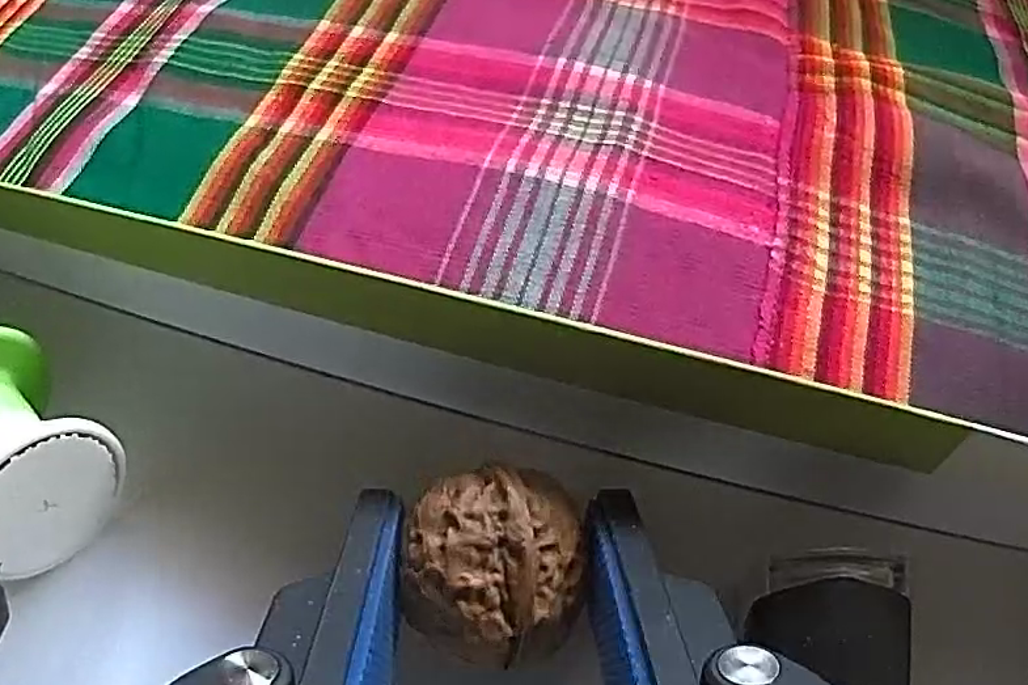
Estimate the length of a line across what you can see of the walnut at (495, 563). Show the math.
Actual size ≈ 2.9 cm
Edges: (481, 666), (510, 467)
Size in the image = √((510 - 481)² + (666 - 467)²) = 201 px
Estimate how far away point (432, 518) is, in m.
0.11
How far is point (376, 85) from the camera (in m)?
0.20
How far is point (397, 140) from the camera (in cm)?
18.2
